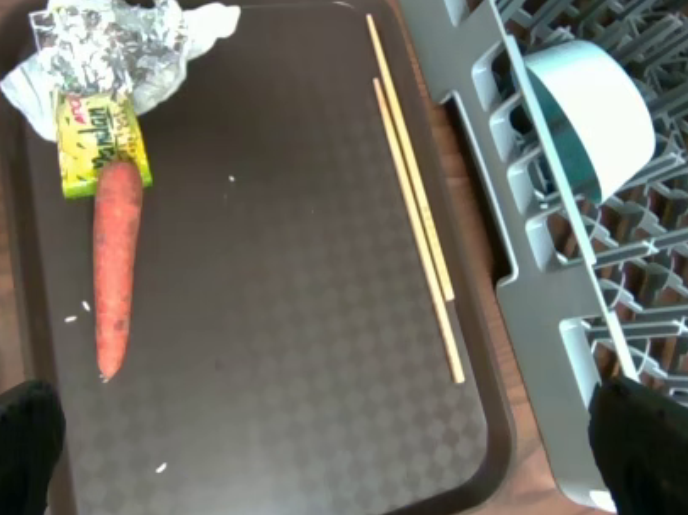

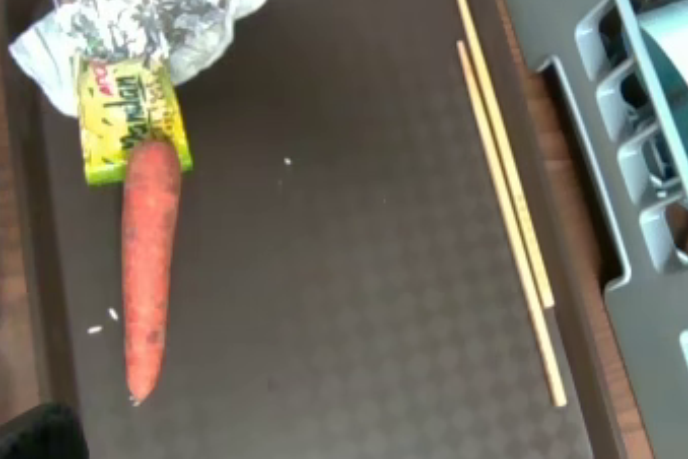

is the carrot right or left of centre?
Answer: left
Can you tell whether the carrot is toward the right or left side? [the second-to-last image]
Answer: left
